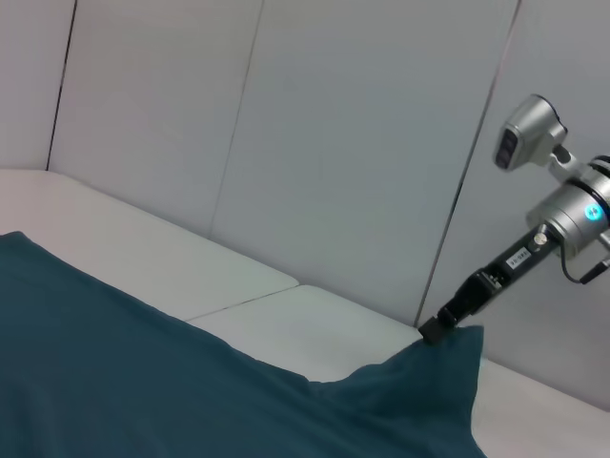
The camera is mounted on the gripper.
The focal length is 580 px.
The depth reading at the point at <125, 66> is 1.044 m.
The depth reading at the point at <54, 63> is 1.077 m.
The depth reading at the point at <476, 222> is 0.794 m.
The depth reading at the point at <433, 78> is 0.804 m.
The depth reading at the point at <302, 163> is 0.906 m.
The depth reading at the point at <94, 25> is 1.063 m.
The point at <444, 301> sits 0.822 m from the camera.
